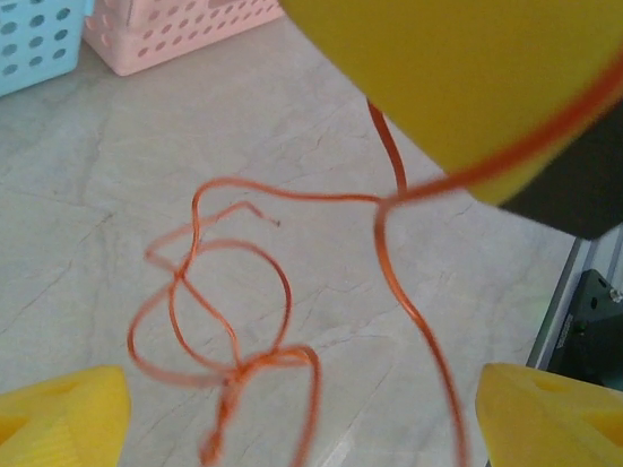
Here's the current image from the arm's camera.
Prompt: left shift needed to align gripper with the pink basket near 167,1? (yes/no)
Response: yes

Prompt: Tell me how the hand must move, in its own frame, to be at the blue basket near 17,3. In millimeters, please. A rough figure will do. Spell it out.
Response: left by one hundred thirty-two millimetres, up by seventy-three millimetres and forward by one hundred sixty-one millimetres

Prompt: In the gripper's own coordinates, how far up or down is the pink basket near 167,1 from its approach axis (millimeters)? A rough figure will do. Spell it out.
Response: up by seventy-four millimetres

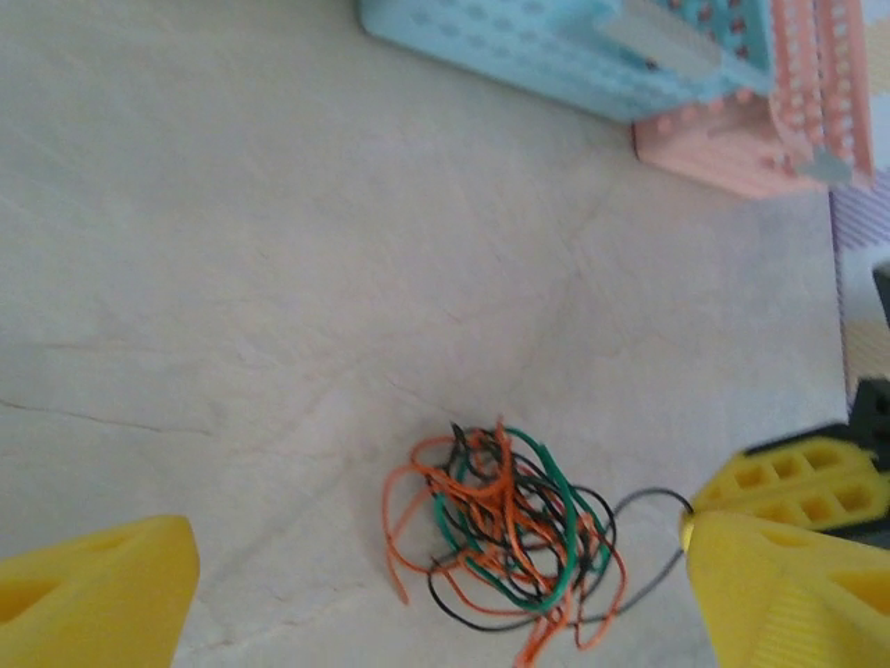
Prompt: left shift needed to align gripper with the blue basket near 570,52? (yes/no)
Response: no

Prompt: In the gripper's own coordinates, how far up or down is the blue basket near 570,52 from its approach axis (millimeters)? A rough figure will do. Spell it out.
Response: up by eighty millimetres

